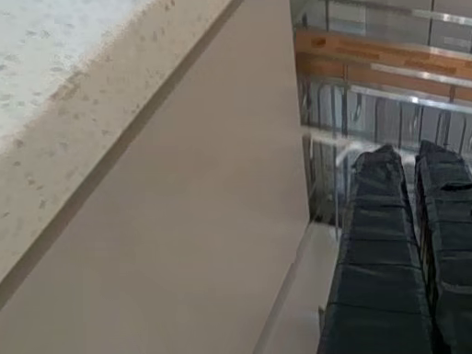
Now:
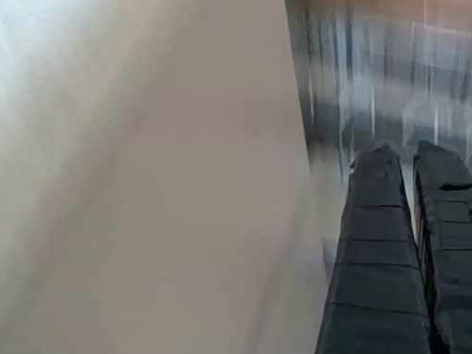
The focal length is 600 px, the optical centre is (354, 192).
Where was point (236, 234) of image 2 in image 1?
[250, 250]
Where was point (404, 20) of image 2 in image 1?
[391, 95]
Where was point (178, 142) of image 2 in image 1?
[213, 144]
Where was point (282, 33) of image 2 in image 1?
[290, 90]
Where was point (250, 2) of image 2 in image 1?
[268, 56]
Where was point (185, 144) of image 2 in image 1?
[218, 149]
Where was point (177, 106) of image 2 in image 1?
[214, 115]
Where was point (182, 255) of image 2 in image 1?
[210, 244]
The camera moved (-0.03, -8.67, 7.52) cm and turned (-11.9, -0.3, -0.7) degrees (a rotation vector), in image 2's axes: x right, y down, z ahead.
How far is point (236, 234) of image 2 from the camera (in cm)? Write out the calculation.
Same point in image 1: (250, 250)
Lens distortion: small
Corrected for the turn = (250, 250) rotated by (11.9, 0.3, 0.7) degrees = (253, 124)
Shift in y = 124 - 234 = -110 px
Pixels from centre = 124 - 192 = -68 px
Depth = (focal length * move down - pixels from centre * move ahead) / shift = (600 * (-8.67) - (-68) * 7.52) / (-110) = (-5202 - (-511.36)) / (-110) = -4690.64 / (-110) = 42.6 cm
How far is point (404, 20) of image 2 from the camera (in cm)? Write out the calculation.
Same point in image 1: (391, 95)
Lens distortion: small
Corrected for the turn = (391, 95) rotated by (11.9, 0.3, 0.7) degrees = (398, -39)
Shift in y = -39 - 20 = -59 px
Pixels from centre = -39 - 192 = -231 px
Depth = (focal length * move down - pixels from centre * move ahead) / shift = (600 * (-8.67) - (-231) * 7.52) / (-59) = (-5202 - (-1737.12)) / (-59) = -3464.88 / (-59) = 58.7 cm
